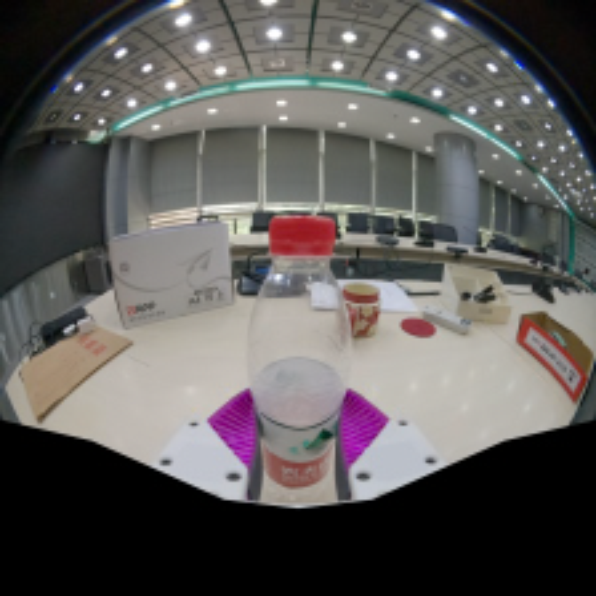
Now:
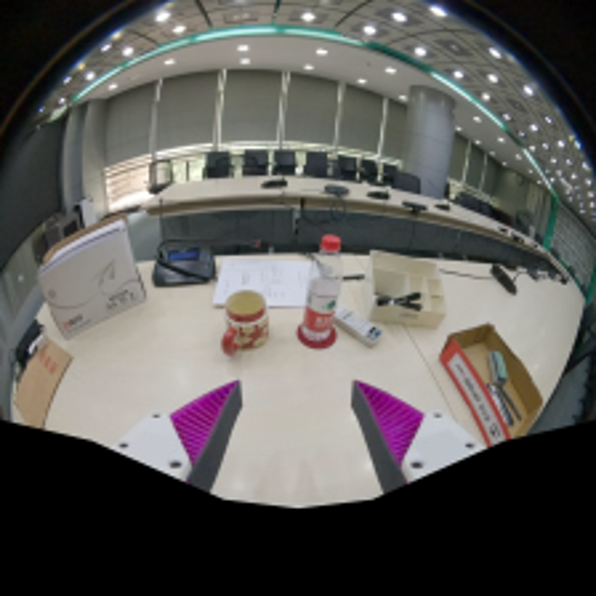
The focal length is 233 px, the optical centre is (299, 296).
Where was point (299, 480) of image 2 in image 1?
[450, 439]
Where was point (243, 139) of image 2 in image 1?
[287, 200]
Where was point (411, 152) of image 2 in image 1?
[443, 205]
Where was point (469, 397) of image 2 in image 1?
[547, 360]
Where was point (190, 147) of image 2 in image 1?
[236, 205]
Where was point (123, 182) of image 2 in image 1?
hidden
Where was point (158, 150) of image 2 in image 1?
[204, 205]
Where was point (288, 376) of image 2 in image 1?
[407, 356]
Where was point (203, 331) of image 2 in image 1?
[308, 326]
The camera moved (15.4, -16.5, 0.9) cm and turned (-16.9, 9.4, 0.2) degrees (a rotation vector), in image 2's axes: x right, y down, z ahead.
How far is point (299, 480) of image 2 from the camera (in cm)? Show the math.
Same point in image 1: (450, 439)
Lens distortion: too large to triangulate
Depth by eye: about 26.7 cm
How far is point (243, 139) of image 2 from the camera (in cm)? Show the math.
Same point in image 1: (287, 200)
Lens distortion: too large to triangulate
Depth by eye: about 394.7 cm
